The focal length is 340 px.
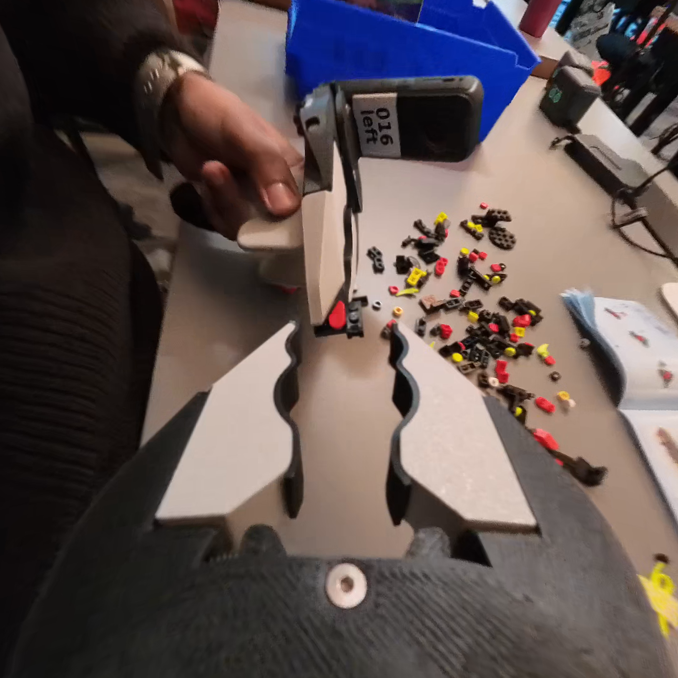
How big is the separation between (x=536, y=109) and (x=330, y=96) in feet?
2.025

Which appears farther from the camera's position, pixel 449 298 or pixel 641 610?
pixel 449 298

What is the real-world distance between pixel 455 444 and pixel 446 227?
1.100 feet

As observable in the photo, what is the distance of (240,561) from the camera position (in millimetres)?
51

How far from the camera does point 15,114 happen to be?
162mm

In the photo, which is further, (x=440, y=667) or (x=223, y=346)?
(x=223, y=346)

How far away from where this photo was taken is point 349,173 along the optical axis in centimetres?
21.4

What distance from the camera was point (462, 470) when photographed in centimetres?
7.0

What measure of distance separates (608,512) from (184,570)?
290 mm

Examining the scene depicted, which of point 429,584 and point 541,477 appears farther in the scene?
point 541,477

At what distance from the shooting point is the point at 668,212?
50.3cm

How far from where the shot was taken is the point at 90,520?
0.062 metres

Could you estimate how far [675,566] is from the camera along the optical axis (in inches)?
8.47

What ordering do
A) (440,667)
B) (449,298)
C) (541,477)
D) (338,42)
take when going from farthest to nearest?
(338,42) → (449,298) → (541,477) → (440,667)

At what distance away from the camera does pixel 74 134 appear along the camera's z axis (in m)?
0.820

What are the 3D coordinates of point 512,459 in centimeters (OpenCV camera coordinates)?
(3.8, 2.7, 7.2)

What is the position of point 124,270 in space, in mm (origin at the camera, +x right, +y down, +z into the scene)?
(-136, -43, 218)

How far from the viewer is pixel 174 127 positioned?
0.220 m

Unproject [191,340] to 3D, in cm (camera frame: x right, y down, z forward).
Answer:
(-10.2, 0.1, 23.5)

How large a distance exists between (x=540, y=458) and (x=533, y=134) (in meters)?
0.651

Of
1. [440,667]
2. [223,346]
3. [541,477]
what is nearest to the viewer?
[440,667]

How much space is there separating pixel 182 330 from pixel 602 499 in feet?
1.057

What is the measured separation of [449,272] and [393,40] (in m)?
0.273
